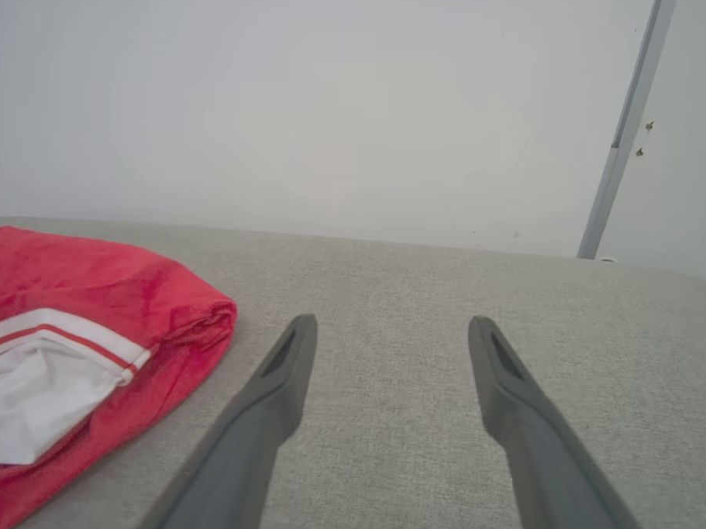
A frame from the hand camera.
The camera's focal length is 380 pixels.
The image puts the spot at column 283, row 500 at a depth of 193 millimetres.
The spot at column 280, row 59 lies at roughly 531 millimetres from the camera.
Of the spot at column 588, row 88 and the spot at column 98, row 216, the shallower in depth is the spot at column 588, row 88.
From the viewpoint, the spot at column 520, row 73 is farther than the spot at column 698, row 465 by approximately 297 millimetres.
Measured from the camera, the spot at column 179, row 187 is 648 millimetres away.
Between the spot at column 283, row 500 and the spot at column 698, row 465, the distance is 226 millimetres.
